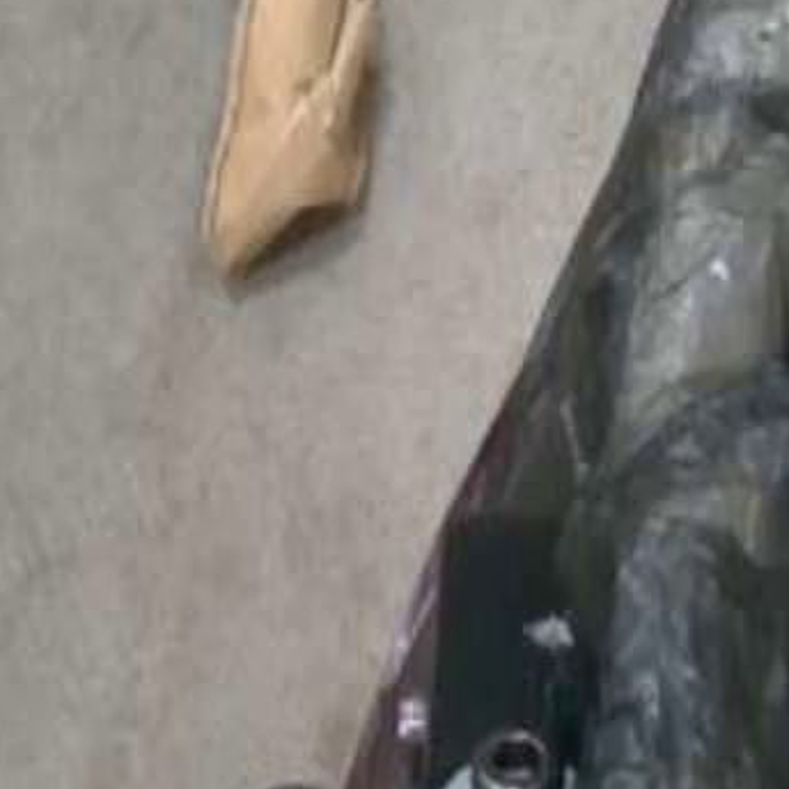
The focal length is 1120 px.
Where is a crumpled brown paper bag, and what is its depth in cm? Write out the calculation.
Location: (299, 81)
Endpoints: (230, 72), (370, 97)
Size in pixels = sqrt((370 - 230)^2 + (97 - 72)^2) = 142 px
True size: about 7.6 cm
Depth = focal length * true size / size in pixels = 1120 * 7.6 / 142 = 59.9 cm
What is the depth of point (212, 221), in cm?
56.6
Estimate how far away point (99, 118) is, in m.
0.627
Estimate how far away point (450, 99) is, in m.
0.633
